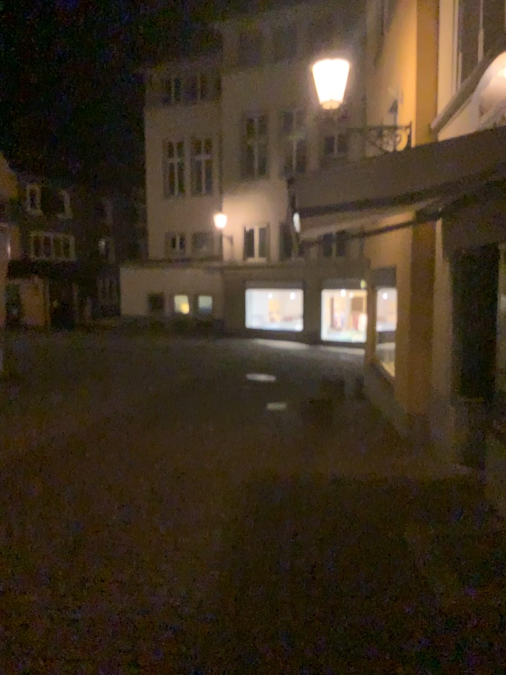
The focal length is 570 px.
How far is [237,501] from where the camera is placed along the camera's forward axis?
15.2 ft

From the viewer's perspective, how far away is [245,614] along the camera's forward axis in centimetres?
296

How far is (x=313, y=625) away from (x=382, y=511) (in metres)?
1.70

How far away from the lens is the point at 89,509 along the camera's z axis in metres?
4.19

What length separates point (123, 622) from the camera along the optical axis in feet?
9.23

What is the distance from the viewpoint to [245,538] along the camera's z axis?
391cm

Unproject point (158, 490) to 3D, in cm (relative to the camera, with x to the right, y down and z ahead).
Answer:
(-77, 131, 466)

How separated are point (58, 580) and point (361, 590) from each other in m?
1.69

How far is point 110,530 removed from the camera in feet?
12.6

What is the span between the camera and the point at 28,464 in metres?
4.92

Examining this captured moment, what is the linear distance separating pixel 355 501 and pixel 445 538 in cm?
92

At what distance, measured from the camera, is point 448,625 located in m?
2.80

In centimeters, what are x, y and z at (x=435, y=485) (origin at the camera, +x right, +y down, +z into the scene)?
(158, 134, 490)

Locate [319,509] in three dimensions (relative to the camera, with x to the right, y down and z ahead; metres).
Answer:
(0.53, 1.42, 4.52)

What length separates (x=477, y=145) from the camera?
9.72 feet
